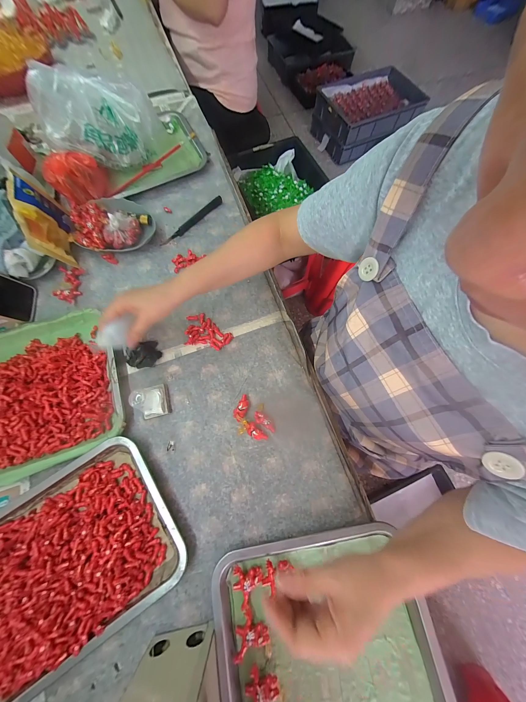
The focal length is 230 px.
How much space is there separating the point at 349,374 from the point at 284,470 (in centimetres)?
18.1

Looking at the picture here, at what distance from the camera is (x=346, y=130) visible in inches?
52.05

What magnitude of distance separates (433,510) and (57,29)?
55.36 inches

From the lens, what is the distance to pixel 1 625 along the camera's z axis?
0.279m

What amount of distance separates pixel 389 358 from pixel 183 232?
1.488ft

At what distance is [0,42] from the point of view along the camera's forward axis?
0.550m

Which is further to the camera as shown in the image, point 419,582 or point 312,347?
point 312,347

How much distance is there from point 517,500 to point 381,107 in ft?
6.638

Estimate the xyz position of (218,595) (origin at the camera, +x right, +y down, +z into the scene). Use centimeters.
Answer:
(-5.7, 31.4, 29.5)

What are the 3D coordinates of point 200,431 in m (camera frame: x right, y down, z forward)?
(-0.099, 0.128, 0.367)

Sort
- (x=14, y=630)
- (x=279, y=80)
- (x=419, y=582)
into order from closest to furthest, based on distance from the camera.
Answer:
(x=419, y=582) → (x=14, y=630) → (x=279, y=80)

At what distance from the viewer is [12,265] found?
39.8cm

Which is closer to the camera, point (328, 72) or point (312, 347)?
point (312, 347)

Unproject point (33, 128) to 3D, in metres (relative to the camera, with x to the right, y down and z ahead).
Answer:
(-0.552, -0.534, 0.553)

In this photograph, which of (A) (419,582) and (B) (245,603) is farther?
(B) (245,603)

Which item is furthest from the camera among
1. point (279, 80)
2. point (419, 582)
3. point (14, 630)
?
point (279, 80)

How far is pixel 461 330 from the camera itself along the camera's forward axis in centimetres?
18.4

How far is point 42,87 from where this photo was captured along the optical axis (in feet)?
1.372

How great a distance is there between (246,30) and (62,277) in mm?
947

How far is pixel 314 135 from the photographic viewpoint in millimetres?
1515

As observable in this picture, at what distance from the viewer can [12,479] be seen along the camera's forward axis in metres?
0.325

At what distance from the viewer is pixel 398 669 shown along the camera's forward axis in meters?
0.280

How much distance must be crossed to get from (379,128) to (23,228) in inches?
71.74
